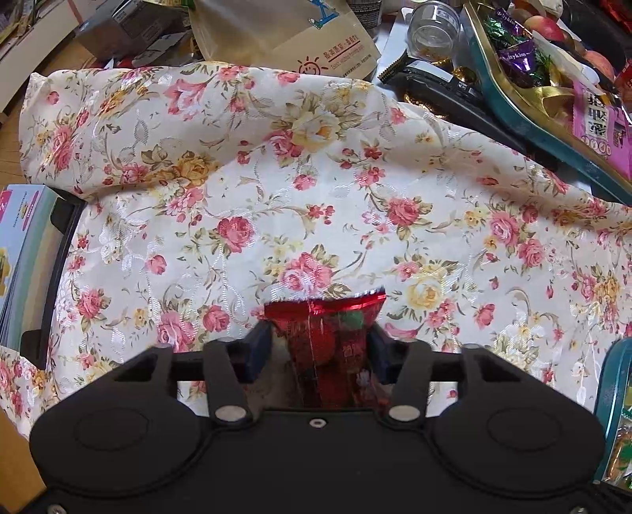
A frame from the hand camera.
Is the spot at (227, 233) less than 0.4 m out from the lens? Return JSON. -> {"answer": true}
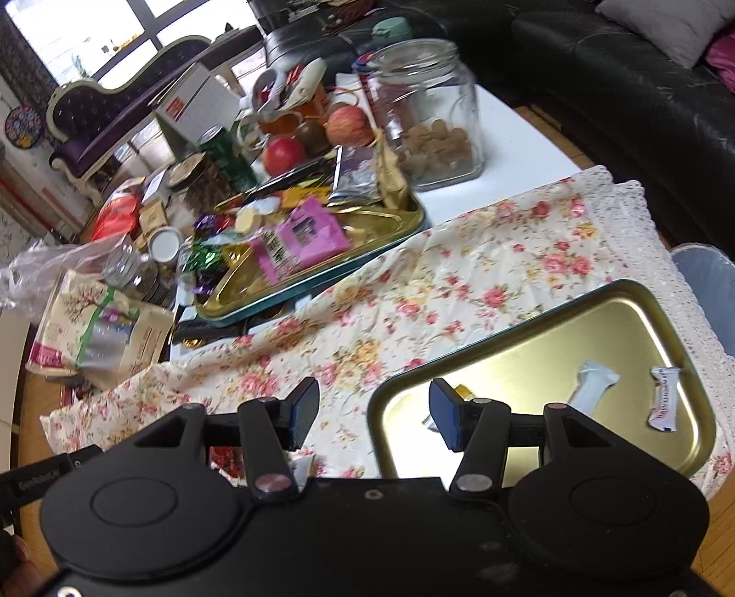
Is the spot at (329, 383) less than 0.2 m out from the lens? Return JSON. -> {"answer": false}
